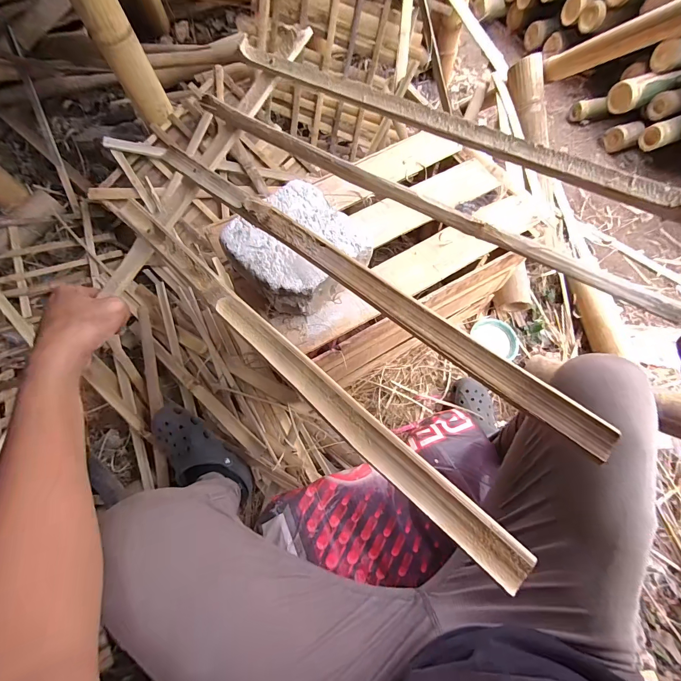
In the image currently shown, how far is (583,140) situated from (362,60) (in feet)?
2.814

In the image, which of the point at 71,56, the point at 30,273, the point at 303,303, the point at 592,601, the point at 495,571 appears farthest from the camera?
the point at 71,56

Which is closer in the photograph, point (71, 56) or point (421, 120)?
point (421, 120)

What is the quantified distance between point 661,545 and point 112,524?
1096 mm

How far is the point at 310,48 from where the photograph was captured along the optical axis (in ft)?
3.140

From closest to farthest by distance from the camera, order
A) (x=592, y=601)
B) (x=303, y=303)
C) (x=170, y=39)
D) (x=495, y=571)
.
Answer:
(x=495, y=571) → (x=592, y=601) → (x=303, y=303) → (x=170, y=39)

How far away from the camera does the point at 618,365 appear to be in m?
0.397

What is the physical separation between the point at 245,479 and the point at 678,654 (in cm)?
96.6

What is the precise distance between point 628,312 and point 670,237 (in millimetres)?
317

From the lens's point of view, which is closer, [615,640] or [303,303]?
[615,640]

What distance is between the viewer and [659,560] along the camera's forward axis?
0.757 metres

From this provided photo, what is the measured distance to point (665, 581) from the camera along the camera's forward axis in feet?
2.433

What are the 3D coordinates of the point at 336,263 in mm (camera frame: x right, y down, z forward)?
(-3, -69, 297)

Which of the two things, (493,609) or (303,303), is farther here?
(303,303)

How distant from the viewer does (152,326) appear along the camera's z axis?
35.41 inches

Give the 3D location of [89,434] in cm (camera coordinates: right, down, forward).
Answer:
(-62.9, 23.5, 83.6)

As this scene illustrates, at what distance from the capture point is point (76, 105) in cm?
127.2

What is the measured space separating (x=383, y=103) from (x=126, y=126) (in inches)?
45.40

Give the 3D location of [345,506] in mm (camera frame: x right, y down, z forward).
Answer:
(8, 277, 553)

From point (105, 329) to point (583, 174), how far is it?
1.528 feet

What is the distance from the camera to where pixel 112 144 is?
3.047 ft

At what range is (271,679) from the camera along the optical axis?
0.313 m

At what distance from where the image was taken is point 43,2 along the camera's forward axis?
1.050 metres
